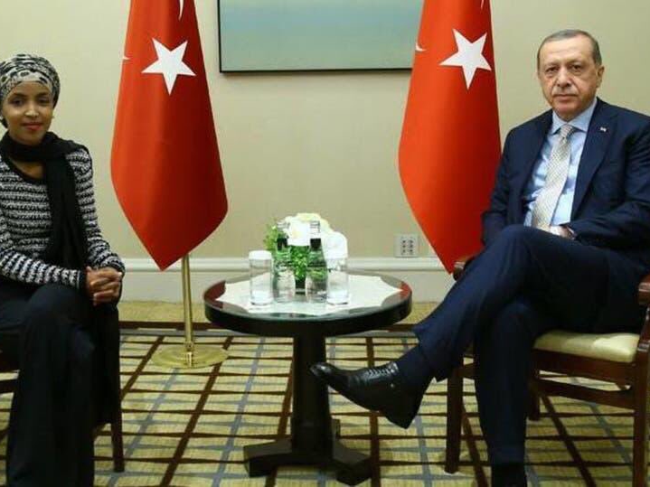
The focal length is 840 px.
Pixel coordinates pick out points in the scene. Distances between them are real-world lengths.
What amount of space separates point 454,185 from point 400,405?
1394 millimetres

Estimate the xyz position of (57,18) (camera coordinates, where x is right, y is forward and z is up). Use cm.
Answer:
(-135, 421, 114)

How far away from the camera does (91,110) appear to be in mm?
4295

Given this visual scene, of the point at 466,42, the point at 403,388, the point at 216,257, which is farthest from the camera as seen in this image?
the point at 216,257

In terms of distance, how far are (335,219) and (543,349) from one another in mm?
2249

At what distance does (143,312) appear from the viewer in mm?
4235

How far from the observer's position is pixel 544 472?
7.88 ft

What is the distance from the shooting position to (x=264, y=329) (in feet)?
7.03

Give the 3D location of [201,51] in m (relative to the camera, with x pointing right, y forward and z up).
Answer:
(-0.50, 3.38, 0.78)

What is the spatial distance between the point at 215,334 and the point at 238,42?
1.46 meters

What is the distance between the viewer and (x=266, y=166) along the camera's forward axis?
4315 millimetres

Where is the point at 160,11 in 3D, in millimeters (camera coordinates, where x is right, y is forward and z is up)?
(-640, 3256, 904)

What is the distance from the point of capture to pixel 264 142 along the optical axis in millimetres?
4299

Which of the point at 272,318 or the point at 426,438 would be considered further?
the point at 426,438

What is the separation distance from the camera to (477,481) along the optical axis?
2352 millimetres

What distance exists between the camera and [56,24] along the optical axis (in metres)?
4.21

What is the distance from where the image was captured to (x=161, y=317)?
413cm

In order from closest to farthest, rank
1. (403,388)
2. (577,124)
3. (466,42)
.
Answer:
(403,388)
(577,124)
(466,42)

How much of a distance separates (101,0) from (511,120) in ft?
7.05

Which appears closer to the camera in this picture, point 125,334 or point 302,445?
point 302,445

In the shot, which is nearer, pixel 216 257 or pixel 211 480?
pixel 211 480

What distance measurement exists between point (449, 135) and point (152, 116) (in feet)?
3.84

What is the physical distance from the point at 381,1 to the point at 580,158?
6.31ft
